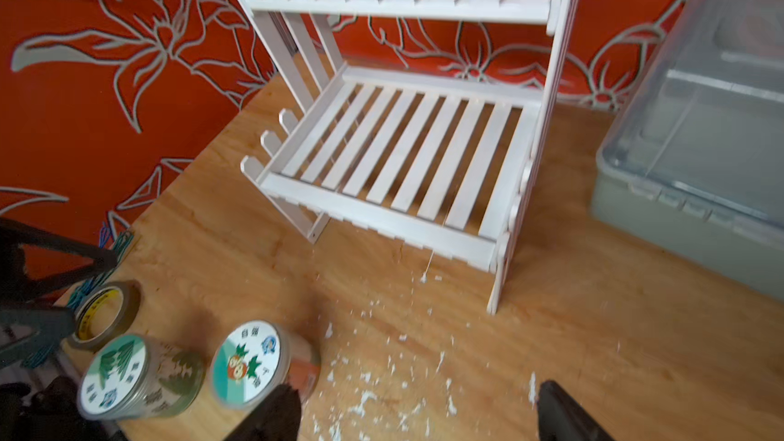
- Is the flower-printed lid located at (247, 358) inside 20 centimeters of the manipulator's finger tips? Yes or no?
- No
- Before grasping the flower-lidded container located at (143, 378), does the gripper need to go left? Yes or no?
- Yes
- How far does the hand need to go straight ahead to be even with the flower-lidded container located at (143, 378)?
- 6.6 inches
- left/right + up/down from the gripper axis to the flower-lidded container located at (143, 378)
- Left by 11.9 inches, down by 8.1 inches
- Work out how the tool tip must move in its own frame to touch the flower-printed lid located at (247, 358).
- Left by 7.0 inches, down by 6.7 inches, forward by 6.5 inches
